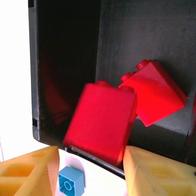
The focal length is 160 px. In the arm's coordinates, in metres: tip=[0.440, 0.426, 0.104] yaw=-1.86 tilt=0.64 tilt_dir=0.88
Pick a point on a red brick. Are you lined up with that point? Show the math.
Red brick: pixel (99, 116)
Going straight down, the gripper lands at: (92, 154)
Offset right in the picture ≈ 0.000 m
Offset up in the picture ≈ 0.021 m
Picture right, in the arm's axes = (cos(yaw), sin(yaw)) = (cos(-1.86), sin(-1.86)) = (-0.285, -0.958)
Picture up, in the arm's axes = (-sin(yaw), cos(yaw)) = (0.958, -0.285)
Move = offset right × picture right + offset up × picture up = 0.000 × (-0.285, -0.958) + 0.021 × (0.958, -0.285) = (0.020, -0.006) m
New position = tip + move = (0.440, 0.426) + (0.020, -0.006) = (0.460, 0.420) m
Length of the move = √(0.020² + (-0.006)²) = 0.021 m
Lined up (within 0.02 m)? 0.021 ≥ 0.02, so no
